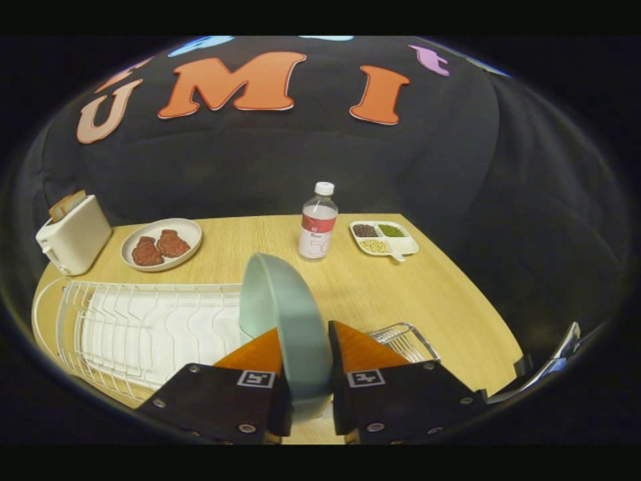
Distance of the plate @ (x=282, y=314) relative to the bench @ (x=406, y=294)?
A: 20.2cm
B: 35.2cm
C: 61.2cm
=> B
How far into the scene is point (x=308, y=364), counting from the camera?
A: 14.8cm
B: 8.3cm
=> B
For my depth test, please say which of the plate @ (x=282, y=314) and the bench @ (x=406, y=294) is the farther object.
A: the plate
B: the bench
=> B
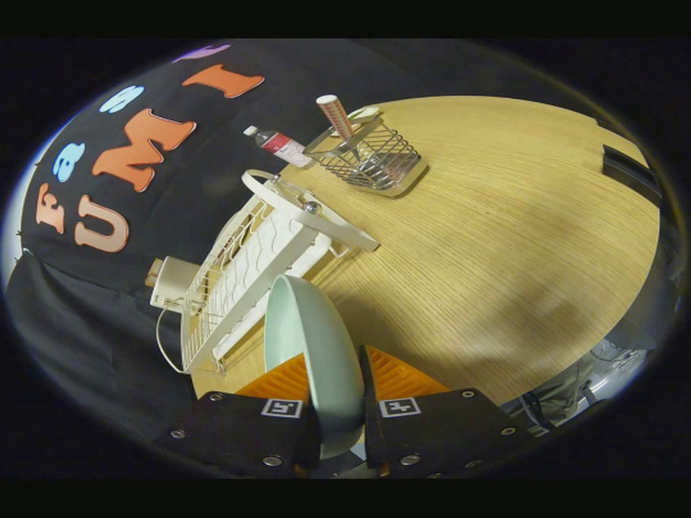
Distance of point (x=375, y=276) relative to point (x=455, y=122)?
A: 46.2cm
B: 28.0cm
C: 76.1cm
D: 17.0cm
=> B
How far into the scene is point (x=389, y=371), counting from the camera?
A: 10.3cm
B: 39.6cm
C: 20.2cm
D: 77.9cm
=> A
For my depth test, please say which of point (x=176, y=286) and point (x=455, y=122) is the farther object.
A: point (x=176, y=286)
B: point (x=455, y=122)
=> A
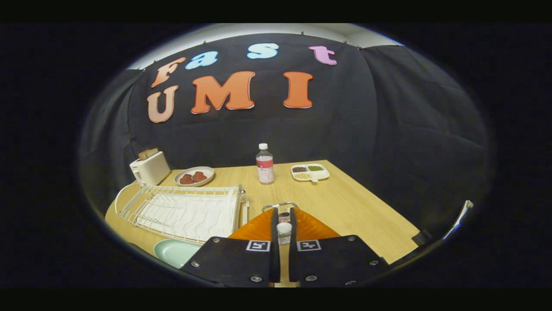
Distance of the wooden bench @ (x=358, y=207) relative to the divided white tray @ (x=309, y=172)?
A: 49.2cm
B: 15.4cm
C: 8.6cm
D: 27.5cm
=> D
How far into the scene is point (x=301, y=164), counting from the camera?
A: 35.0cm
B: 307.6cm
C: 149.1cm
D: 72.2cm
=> D
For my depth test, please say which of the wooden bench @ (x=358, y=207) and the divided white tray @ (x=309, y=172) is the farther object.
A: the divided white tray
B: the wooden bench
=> A
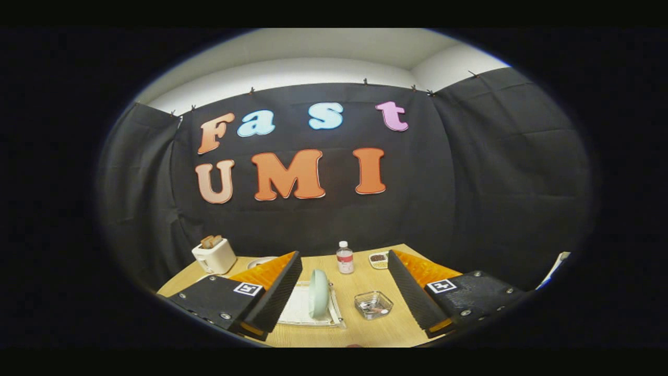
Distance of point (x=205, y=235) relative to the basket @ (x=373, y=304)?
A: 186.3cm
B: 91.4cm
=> B
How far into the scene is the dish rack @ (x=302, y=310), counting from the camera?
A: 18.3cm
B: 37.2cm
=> B
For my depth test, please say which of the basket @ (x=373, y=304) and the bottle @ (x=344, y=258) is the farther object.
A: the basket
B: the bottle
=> B
